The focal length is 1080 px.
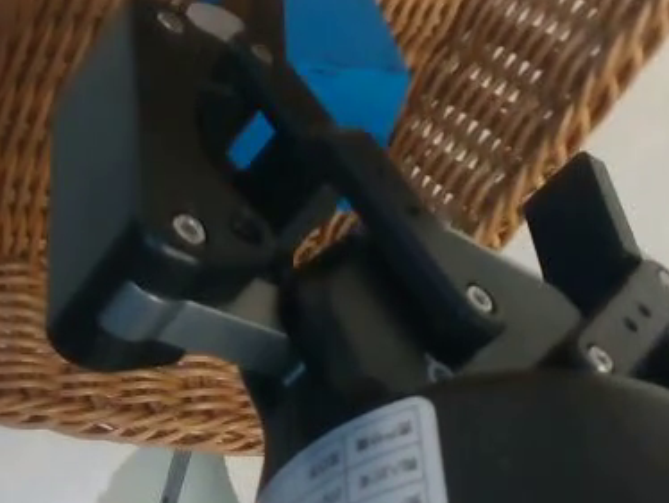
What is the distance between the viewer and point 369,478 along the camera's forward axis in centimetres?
11.5

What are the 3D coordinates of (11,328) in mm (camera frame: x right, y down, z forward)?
(-108, 26, 361)

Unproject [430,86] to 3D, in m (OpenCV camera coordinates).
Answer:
(0.031, -0.054, 0.356)

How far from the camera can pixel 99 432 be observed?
369 millimetres

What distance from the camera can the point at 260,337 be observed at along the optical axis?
14.2cm

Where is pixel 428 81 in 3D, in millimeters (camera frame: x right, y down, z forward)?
(31, -56, 356)

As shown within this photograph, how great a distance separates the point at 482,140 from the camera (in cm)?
34.2

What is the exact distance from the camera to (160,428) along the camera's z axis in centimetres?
37.6

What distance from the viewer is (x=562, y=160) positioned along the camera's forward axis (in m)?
0.325

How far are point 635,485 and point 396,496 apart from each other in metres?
0.024

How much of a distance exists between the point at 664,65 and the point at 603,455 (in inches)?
12.21

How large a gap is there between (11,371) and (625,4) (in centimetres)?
22.0

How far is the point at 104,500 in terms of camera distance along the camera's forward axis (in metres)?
0.503

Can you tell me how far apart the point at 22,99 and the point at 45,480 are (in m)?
0.216

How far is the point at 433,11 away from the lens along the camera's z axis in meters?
0.340

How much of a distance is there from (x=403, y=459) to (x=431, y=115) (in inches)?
9.93

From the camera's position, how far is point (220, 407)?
1.275ft

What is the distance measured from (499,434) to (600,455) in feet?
0.033

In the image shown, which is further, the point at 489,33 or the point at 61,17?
the point at 489,33
